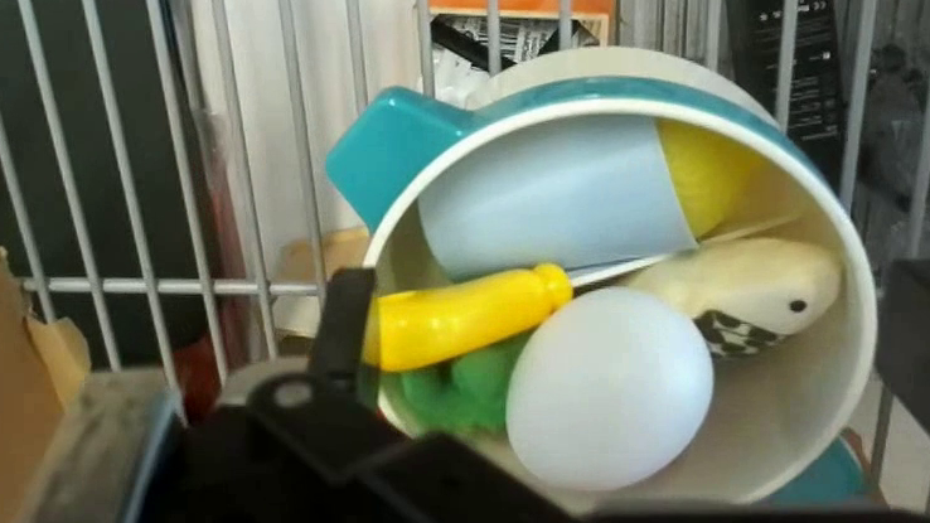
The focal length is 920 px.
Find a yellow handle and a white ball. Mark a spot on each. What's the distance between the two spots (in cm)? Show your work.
Yellow handle: at (442, 323), depth ≈ 21.7 cm
White ball: at (610, 392), depth ≈ 20.8 cm
Difference in the image plane ≈ 4.1 cm
Depth difference = 21.7 - 20.8 = 0.9 cm
Straight-line distance = √(difference in the image plane² + depth difference²) = √(4.1² + 0.9²) = 4.2 cm
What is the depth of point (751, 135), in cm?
19.8
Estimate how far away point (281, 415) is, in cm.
11.0
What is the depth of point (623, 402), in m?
0.207
